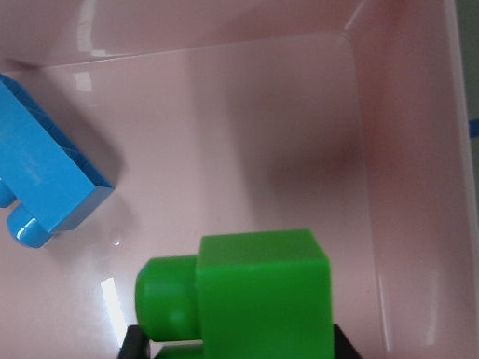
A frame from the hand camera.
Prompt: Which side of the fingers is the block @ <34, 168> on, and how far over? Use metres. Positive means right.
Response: -0.105

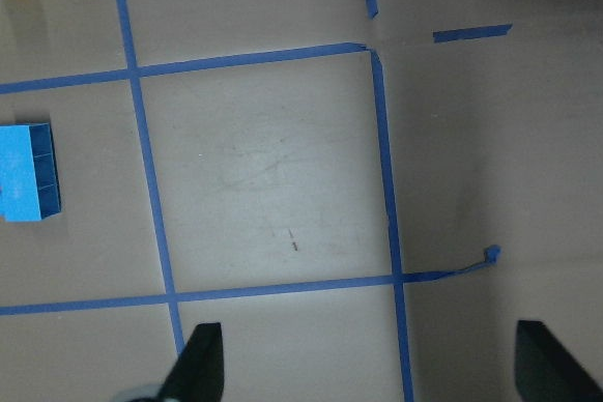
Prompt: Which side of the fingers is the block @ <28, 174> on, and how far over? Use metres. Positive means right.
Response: -0.312

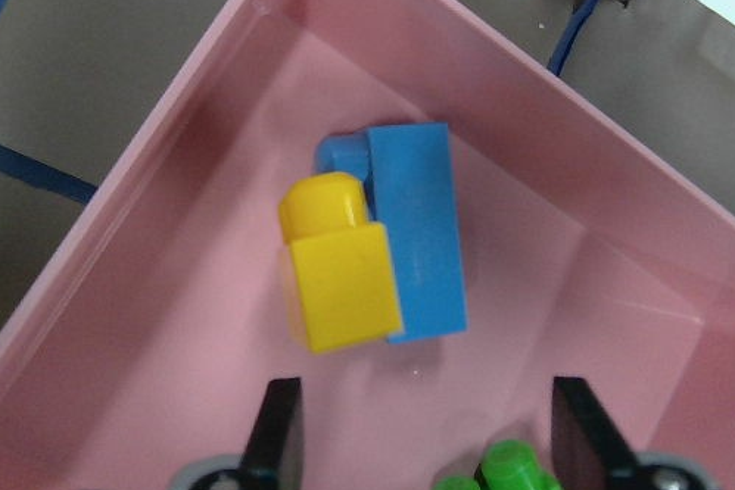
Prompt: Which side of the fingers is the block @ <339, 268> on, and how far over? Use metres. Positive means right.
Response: -0.028

